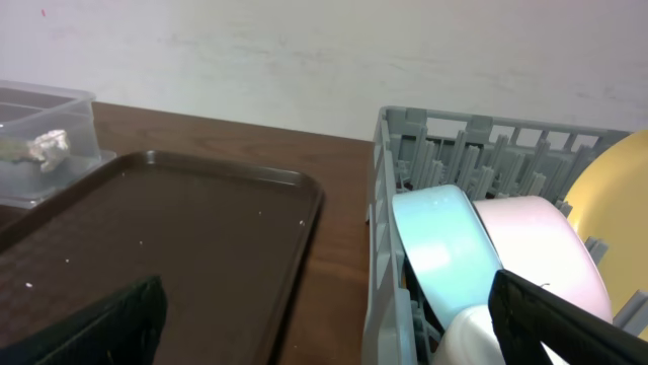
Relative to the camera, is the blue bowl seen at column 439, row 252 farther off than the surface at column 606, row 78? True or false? false
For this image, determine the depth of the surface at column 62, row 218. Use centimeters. 36.1 centimeters
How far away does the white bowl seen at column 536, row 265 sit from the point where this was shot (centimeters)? 19.8 centimeters
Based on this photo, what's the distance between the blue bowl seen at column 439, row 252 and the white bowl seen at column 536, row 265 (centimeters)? 5.8 centimeters
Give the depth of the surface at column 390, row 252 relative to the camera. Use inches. 8.7 inches
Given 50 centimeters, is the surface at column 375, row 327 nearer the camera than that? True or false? true
